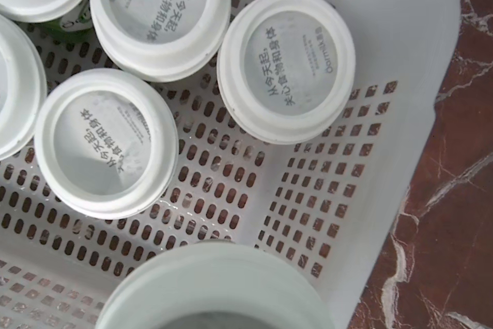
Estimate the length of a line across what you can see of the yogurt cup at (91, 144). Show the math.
True size ≈ 6.9 cm
Endpoints: (34, 144), (176, 144)
Size in pixels = 176 − 34 = 142 px
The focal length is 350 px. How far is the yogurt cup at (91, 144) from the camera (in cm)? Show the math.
Depth = focal length × true size ÷ size in pixels = 350 × 6.9 ÷ 142 = 17.0 cm
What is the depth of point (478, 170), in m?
0.275
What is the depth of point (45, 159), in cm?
17.0
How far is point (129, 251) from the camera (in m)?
0.264
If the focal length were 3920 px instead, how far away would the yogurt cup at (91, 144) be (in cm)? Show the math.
Depth = focal length × true size ÷ size in pixels = 3920 × 6.9 ÷ 142 = 190.5 cm
